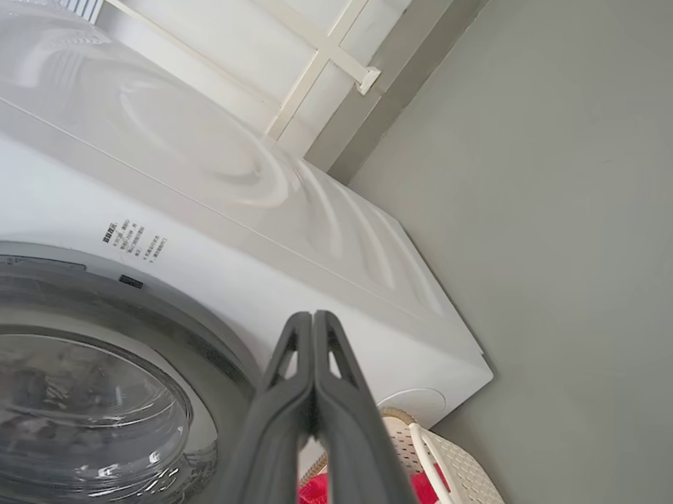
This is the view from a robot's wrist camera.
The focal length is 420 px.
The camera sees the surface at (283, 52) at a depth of 108.2 cm.
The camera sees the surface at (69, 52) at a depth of 43.8 cm.
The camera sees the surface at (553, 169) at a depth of 64.8 cm.
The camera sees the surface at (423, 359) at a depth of 48.2 cm.
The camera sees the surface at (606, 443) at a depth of 43.7 cm.
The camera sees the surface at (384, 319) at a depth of 44.8 cm.
